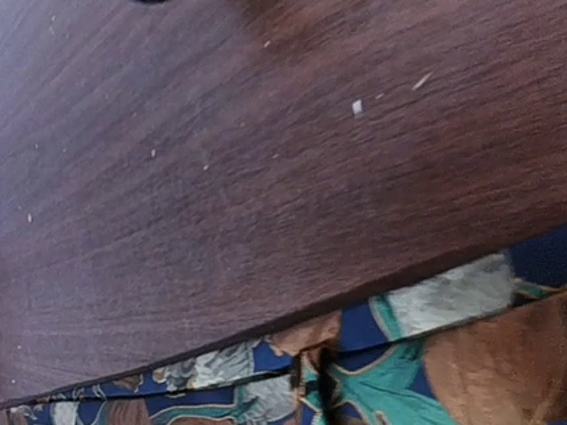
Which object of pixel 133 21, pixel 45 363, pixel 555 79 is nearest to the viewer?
pixel 555 79

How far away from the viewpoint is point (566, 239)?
0.105 m

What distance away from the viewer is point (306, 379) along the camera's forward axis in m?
0.147

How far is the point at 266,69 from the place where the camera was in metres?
0.168

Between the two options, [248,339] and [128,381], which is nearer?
[248,339]

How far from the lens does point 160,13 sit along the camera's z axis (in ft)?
0.691

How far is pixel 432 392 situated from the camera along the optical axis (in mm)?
125

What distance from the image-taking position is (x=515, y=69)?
0.376 ft

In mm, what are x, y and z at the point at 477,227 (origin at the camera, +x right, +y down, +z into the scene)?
(56, 4, 121)

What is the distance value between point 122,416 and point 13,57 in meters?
0.328

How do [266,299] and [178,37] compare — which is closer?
[266,299]

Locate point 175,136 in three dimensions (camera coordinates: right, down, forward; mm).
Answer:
(-49, -35, 198)

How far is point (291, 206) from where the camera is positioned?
0.526 feet

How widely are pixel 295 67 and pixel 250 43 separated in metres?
0.027

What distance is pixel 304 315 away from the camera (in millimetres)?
156

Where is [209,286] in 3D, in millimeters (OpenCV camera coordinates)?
(-31, 31, 184)

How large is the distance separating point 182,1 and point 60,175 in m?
0.142

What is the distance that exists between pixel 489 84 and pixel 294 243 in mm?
84

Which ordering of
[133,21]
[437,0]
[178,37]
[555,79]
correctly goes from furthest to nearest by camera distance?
[133,21] → [178,37] → [437,0] → [555,79]

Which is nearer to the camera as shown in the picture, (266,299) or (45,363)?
(266,299)

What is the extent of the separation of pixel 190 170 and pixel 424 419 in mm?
135

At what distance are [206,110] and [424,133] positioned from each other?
0.096 metres

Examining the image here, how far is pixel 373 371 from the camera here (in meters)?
0.137
